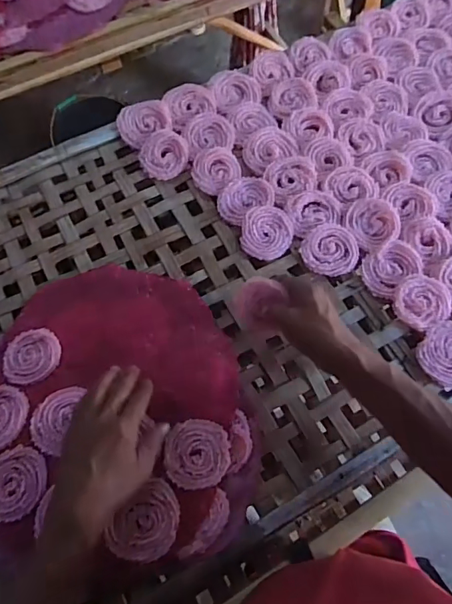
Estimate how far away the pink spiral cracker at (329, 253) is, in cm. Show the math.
Edge pixels: (299, 250), (359, 250)
Real span ≈ 8.2 cm
Span in the image = 359 − 299 = 60 px
Focal length ≈ 440 px
Depth = focal length × real span / span in the image = 440 × 8.2 / 60 = 60.1 cm
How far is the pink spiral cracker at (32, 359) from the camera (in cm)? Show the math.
Edge pixels: (3, 356), (61, 356)
Real span ≈ 7.2 cm
Span in the image = 61 − 3 = 58 px
Depth = focal length × real span / span in the image = 440 × 7.2 / 58 = 54.6 cm
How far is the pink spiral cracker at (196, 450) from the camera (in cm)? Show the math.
Edge pixels: (196, 419), (196, 489)
Real span ≈ 8.1 cm
Span in the image = 489 − 419 = 70 px
Depth = focal length × real span / span in the image = 440 × 8.1 / 70 = 50.9 cm
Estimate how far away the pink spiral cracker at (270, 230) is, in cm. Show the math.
Edge pixels: (266, 205), (266, 261)
Real span ≈ 7.8 cm
Span in the image = 261 − 205 = 56 px
Depth = focal length × real span / span in the image = 440 × 7.8 / 56 = 61.3 cm
